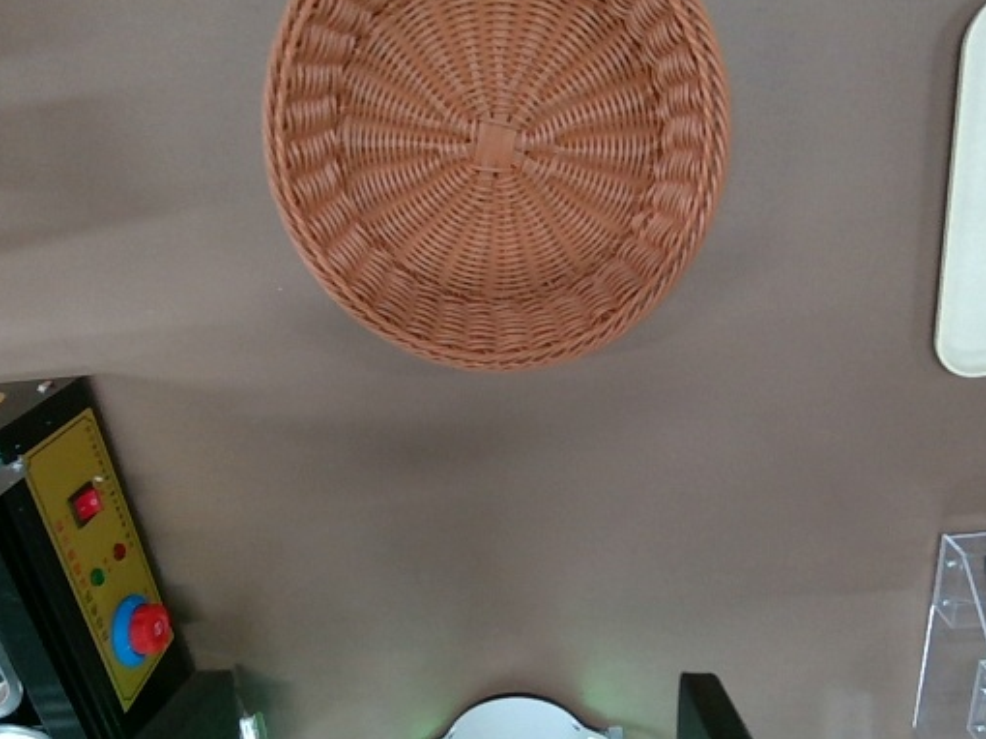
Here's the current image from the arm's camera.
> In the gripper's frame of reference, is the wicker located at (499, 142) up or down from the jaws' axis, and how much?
7.7 in up
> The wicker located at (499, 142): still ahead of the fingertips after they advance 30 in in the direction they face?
no
